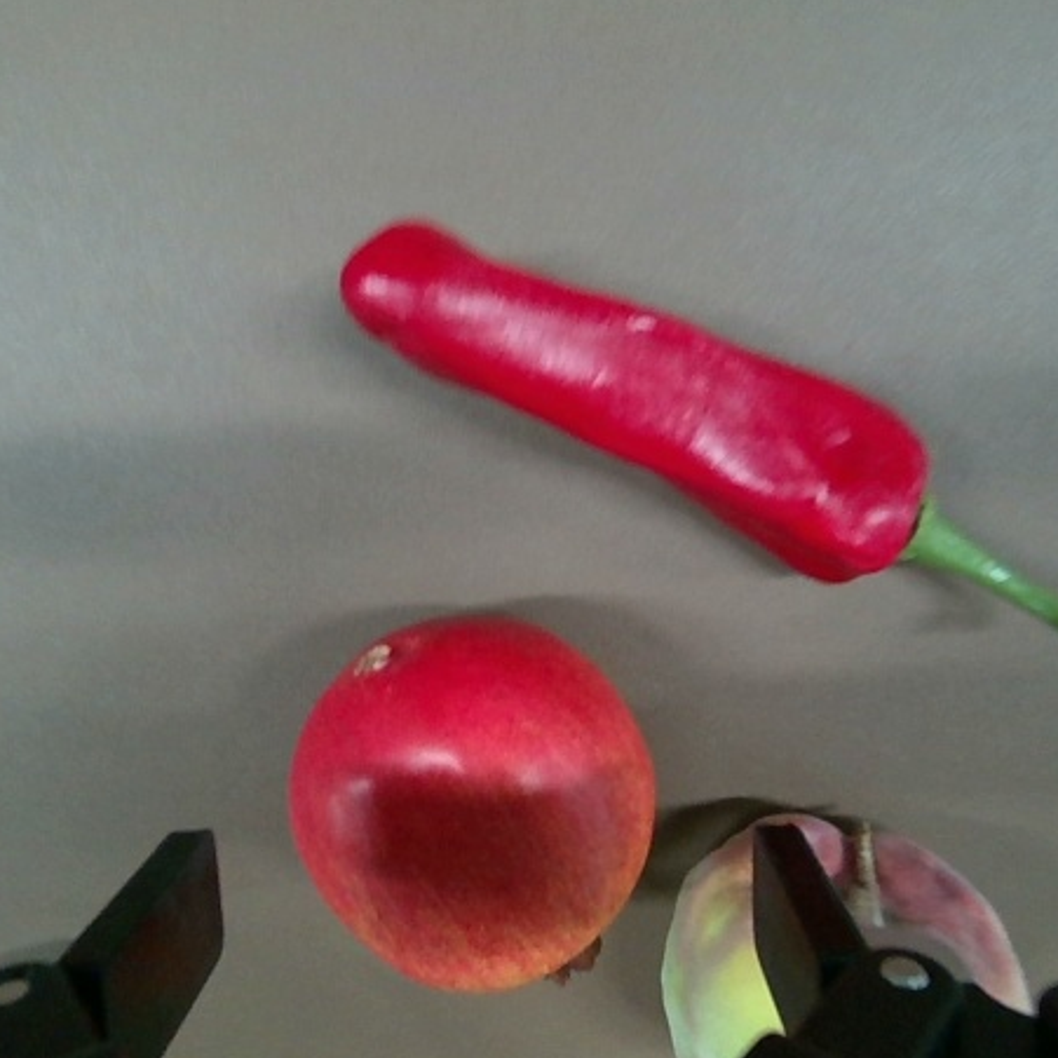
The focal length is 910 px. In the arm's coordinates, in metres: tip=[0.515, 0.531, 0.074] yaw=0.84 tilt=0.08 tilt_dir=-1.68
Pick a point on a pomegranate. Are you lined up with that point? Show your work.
Pomegranate: at (470, 796)
Where the gripper would land: (489, 839)
Offset right in the picture ≈ -0.004 m
Offset up in the picture ≈ 0.007 m
Picture right, in the arm's axes = (cos(yaw), sin(yaw)) = (cos(0.84), sin(0.84)) = (0.667, 0.745)
Picture up, in the arm's axes = (-sin(yaw), cos(yaw)) = (-0.745, 0.667)
Move = offset right * picture right + offset up * picture up = -0.004 * (0.667, 0.745) + 0.007 * (-0.745, 0.667) = (-0.008, 0.002) m
New position = tip + move = (0.515, 0.531) + (-0.008, 0.002) = (0.507, 0.533) m
Length of the move = sqrt((-0.008)^2 + 0.002^2) = 0.008 m
Lined up (within 0.02 m)? 0.008 < 0.02, so yes
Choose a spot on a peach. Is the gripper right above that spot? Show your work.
Peach: at (716, 981)
Where the gripper would land: (489, 839)
Offset right in the picture ≈ 0.044 m
Offset up in the picture ≈ -0.041 m
Picture right, in the arm's axes = (cos(yaw), sin(yaw)) = (cos(0.84), sin(0.84)) = (0.667, 0.745)
Picture up, in the arm's axes = (-sin(yaw), cos(yaw)) = (-0.745, 0.667)
Move = offset right * picture right + offset up * picture up = 0.044 * (0.667, 0.745) + (-0.041) * (-0.745, 0.667) = (0.060, 0.005) m
New position = tip + move = (0.515, 0.531) + (0.060, 0.005) = (0.575, 0.536) m
Length of the move = sqrt(0.060^2 + 0.005^2) = 0.060 m
Lined up (within 0.02 m)? 0.060 >= 0.02, so no
